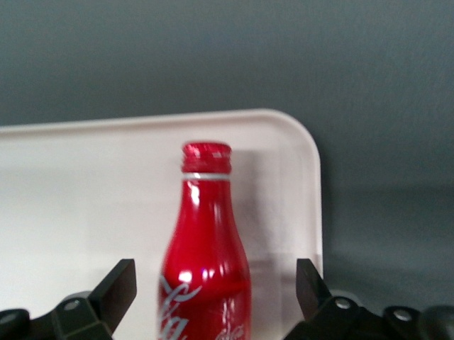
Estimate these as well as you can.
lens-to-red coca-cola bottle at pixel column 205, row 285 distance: 0.14 m.
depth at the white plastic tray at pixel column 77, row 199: 0.20 m.
